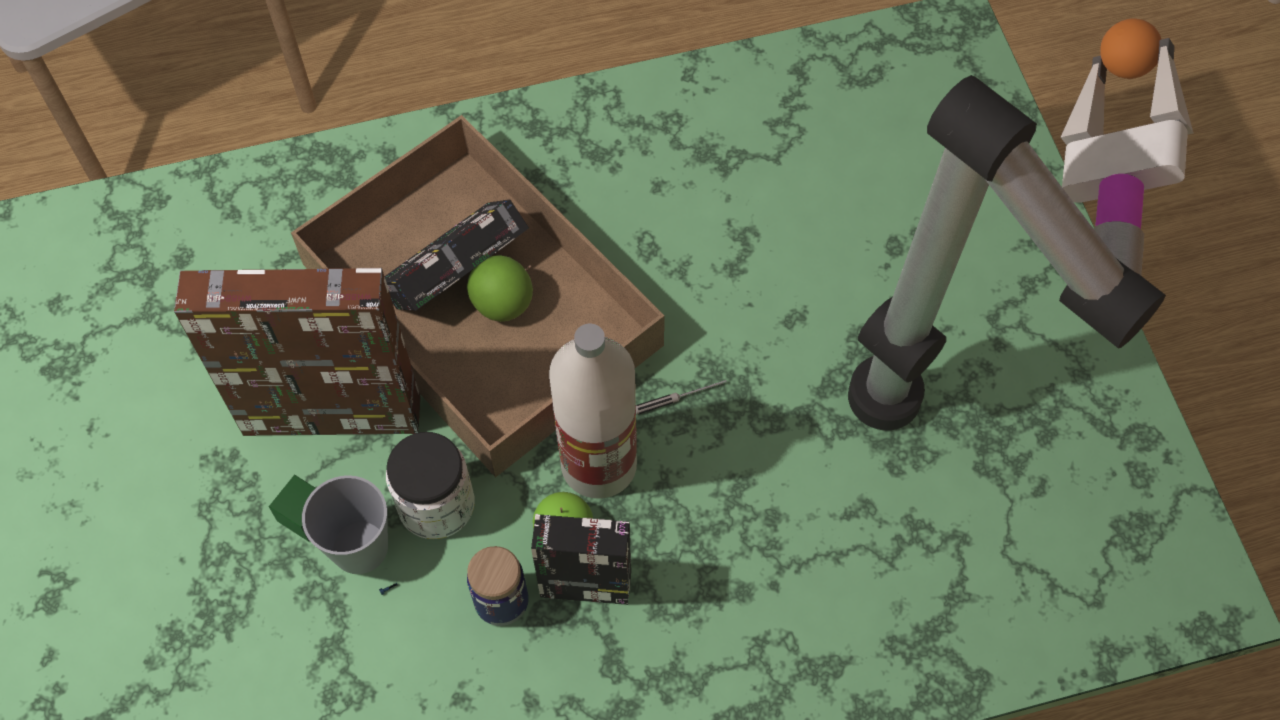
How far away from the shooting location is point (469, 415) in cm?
184.9

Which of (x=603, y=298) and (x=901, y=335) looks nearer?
(x=901, y=335)

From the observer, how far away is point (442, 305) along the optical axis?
6.288 ft

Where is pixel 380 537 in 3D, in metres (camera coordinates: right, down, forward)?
(-0.279, 0.191, 1.691)

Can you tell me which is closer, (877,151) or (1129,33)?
(1129,33)

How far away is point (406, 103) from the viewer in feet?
9.232

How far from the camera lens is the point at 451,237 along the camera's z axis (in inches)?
73.67

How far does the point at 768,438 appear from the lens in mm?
1836

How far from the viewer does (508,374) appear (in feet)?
6.145

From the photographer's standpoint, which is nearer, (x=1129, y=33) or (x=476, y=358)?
(x=1129, y=33)

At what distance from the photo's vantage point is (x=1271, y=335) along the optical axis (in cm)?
258.8

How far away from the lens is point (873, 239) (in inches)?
77.13

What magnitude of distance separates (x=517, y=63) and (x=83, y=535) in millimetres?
1360

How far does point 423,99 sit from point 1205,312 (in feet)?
4.581

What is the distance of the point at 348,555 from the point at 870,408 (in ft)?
2.007

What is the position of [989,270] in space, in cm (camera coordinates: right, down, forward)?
(43.0, -11.0, 193.7)

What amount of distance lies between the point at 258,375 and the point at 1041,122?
3.423 ft
